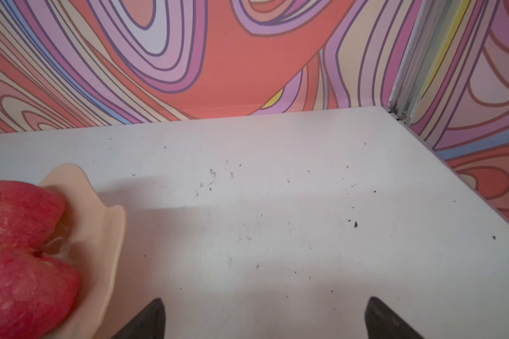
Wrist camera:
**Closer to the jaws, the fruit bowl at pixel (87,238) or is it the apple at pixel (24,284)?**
apple

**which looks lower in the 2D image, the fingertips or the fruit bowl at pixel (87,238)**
the fingertips

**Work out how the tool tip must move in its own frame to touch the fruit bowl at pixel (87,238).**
left 0.143 m / down 0.027 m / forward 0.079 m

